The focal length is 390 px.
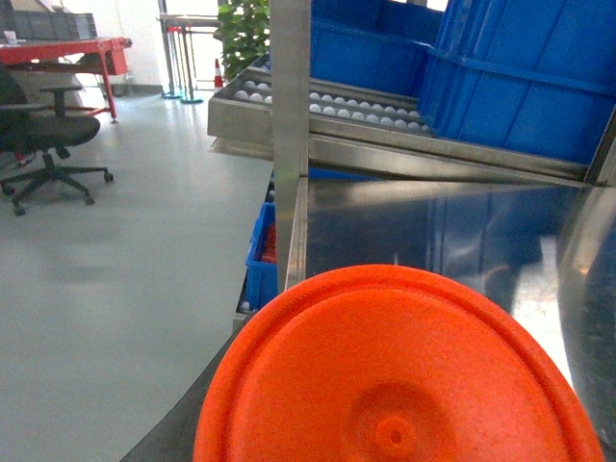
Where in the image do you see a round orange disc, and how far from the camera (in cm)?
(395, 376), 7.4 cm

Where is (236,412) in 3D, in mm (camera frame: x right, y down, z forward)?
(-14, 32, 71)

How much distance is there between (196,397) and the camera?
80mm

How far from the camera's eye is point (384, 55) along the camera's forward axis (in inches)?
45.48

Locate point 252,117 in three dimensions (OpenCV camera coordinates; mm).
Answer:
(-117, -231, 730)

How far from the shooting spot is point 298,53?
0.626 meters

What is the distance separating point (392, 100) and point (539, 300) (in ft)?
2.849

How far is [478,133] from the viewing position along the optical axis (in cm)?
80.7

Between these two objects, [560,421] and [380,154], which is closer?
[560,421]

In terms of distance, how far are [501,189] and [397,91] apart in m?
0.610

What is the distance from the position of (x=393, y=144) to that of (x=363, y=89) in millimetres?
466

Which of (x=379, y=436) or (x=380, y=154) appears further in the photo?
(x=380, y=154)

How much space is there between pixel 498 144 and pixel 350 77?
0.547 m

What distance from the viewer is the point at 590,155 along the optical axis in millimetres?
812

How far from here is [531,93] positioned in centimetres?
76.0

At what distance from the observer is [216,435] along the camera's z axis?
0.225 ft

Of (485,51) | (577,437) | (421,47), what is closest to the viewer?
(577,437)

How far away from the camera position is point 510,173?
77.3cm
